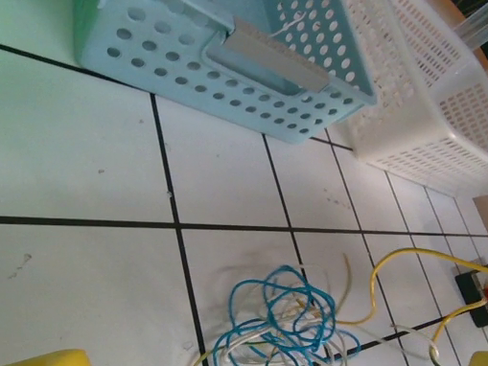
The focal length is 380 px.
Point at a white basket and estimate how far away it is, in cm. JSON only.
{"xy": [439, 129], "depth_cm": 32.7}
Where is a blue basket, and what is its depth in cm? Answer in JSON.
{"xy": [275, 67], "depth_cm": 22.9}
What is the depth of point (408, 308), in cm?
37.0
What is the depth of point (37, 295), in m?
0.165
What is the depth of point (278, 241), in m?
0.282
